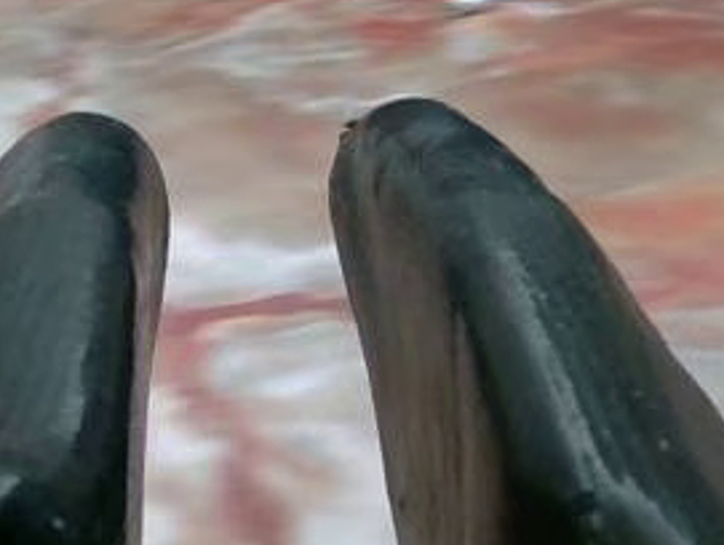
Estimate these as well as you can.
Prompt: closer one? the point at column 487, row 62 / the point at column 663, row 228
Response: The point at column 663, row 228.

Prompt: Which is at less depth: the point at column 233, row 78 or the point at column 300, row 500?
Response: The point at column 300, row 500.

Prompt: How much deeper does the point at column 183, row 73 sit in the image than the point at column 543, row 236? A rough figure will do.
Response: ~49 cm.

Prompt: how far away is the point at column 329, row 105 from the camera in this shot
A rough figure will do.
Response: ~52 cm.

